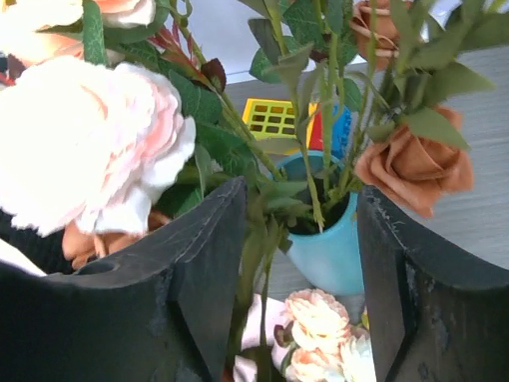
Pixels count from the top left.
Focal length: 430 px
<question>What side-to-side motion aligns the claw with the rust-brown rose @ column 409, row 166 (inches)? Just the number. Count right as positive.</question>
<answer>1.9</answer>
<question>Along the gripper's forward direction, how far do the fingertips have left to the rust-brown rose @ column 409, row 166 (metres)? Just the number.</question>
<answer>0.034</answer>
